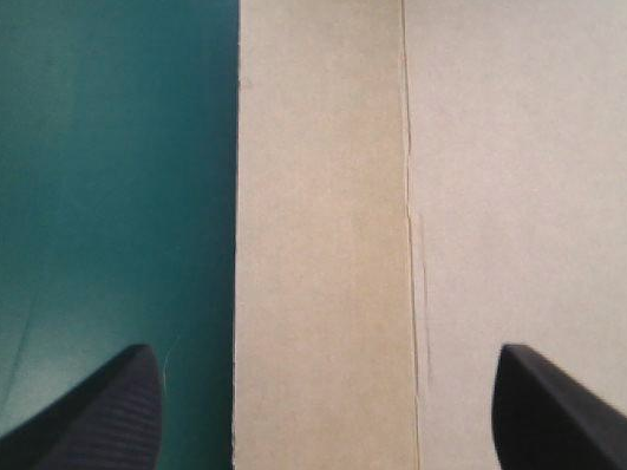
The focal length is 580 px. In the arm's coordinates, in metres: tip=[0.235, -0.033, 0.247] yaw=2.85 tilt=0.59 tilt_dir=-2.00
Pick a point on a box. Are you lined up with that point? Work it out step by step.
Box: at (544, 191)
Spot straight below the gripper: (299, 374)
Offset right in the image: about 0.136 m
Offset up in the image: about 0.094 m
Image right, in the arm's axes = (cos(yaw), sin(yaw)) = (cos(2.85), sin(2.85)) = (-0.958, 0.287)
Image up, in the arm's axes = (-sin(yaw), cos(yaw)) = (-0.287, -0.958)
Move = offset right * image right + offset up * image up = 0.136 * (-0.958, 0.287) + 0.094 * (-0.287, -0.958) = (-0.157, -0.051) m
Target = tip + move = (0.235, -0.033) + (-0.157, -0.051) = (0.078, -0.084) m
Length of the move = sqrt((-0.157)^2 + (-0.051)^2) = 0.165 m
Lined up (within 0.02 m)? 0.165 >= 0.02, so no
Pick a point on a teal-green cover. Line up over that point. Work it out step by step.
Teal-green cover: at (85, 158)
Spot straight below the gripper: (299, 374)
Offset right in the image: about -0.112 m
Offset up in the image: about 0.115 m
Image right, in the arm's axes = (cos(yaw), sin(yaw)) = (cos(2.85), sin(2.85)) = (-0.958, 0.287)
Image up, in the arm's axes = (-sin(yaw), cos(yaw)) = (-0.287, -0.958)
Move = offset right * image right + offset up * image up = -0.112 * (-0.958, 0.287) + 0.115 * (-0.287, -0.958) = (0.074, -0.142) m
Target = tip + move = (0.235, -0.033) + (0.074, -0.142) = (0.309, -0.175) m
Length of the move = sqrt(0.074^2 + (-0.142)^2) = 0.160 m
Lined up before moving (within 0.02 m)? 0.160 >= 0.02, so no
